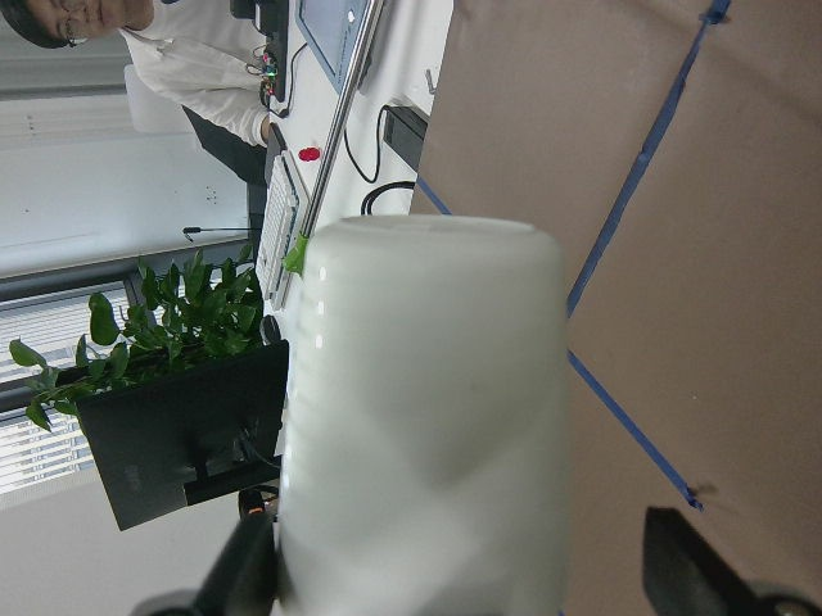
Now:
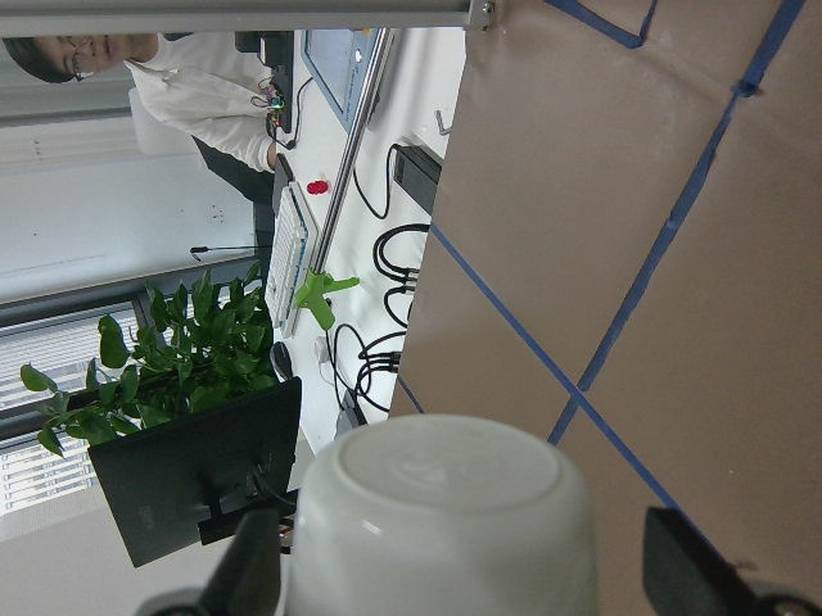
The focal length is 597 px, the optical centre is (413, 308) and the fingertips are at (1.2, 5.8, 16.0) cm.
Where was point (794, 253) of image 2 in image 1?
[755, 176]
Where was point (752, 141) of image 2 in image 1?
[718, 68]
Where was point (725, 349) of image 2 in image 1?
[691, 279]
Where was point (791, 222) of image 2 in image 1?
[753, 145]
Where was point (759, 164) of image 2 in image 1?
[725, 91]
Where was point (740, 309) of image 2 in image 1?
[705, 238]
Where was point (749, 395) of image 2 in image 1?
[712, 323]
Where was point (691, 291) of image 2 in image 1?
[660, 223]
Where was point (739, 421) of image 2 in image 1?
[703, 349]
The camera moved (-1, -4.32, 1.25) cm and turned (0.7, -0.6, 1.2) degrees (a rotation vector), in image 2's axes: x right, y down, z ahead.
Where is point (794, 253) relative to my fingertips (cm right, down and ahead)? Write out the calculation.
Match in image 1: (755, 176)
Lens distortion: small
With the camera's turn undone = (755, 176) rotated by (-0.7, 0.6, -1.2) degrees = (760, 176)
Shift in y = 176 - 253 = -77 px
Pixels from centre = 176 - 308 = -132 px
Depth = (focal length * move down - pixels from centre * move ahead) / shift = (597 * (-4.32) - (-132) * 1.25) / (-77) = (-2579.04 - (-165)) / (-77) = -2414.04 / (-77) = 31.4 cm
Right of the camera = (x - centre x) * depth / focal length = (794 - 413) * 31.4 / 597 = 20.0 cm
Down from the camera = (y - centre y) * depth / focal length = (253 - 308) * 31.4 / 597 = -2.9 cm
From the fingertips = (right, down, depth) - fingertips = (20.0, -2.9, 31.4) - (1.2, 5.8, 16.0) = (18.8, -8.7, 15.4) cm
Between the fingers? no
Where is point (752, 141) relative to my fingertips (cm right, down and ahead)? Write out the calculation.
Match in image 1: (718, 68)
Lens distortion: small
With the camera's turn undone = (718, 68) rotated by (-0.7, 0.6, -1.2) degrees = (719, 69)
Shift in y = 69 - 141 = -72 px
Pixels from centre = 69 - 308 = -239 px
Depth = (focal length * move down - pixels from centre * move ahead) / shift = (597 * (-4.32) - (-239) * 1.25) / (-72) = (-2579.04 - (-298.75)) / (-72) = -2280.29 / (-72) = 31.7 cm
Right of the camera = (x - centre x) * depth / focal length = (752 - 413) * 31.7 / 597 = 18.0 cm
Down from the camera = (y - centre y) * depth / focal length = (141 - 308) * 31.7 / 597 = -8.9 cm
From the fingertips = (right, down, depth) - fingertips = (18.0, -8.9, 31.7) - (1.2, 5.8, 16.0) = (16.8, -14.7, 15.7) cm
Between the fingers? no
